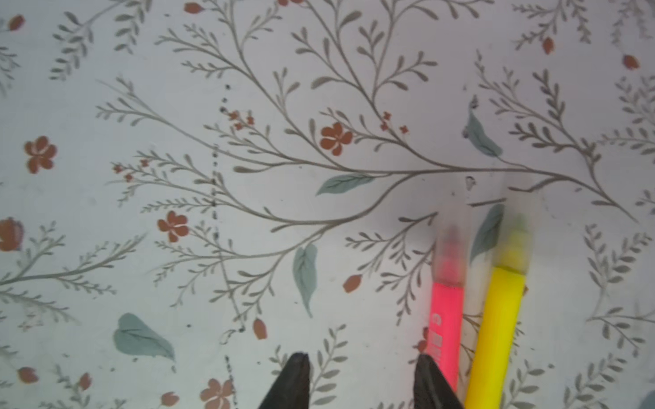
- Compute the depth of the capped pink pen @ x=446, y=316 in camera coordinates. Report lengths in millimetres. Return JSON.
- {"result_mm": 137}
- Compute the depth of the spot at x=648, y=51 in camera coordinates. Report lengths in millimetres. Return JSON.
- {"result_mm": 134}
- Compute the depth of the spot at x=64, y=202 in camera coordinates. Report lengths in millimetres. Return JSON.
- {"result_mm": 164}
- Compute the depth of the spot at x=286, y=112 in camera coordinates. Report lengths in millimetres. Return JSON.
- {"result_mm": 153}
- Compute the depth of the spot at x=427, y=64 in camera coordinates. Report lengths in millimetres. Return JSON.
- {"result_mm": 146}
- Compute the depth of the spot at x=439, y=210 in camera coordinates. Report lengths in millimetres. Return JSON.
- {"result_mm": 145}
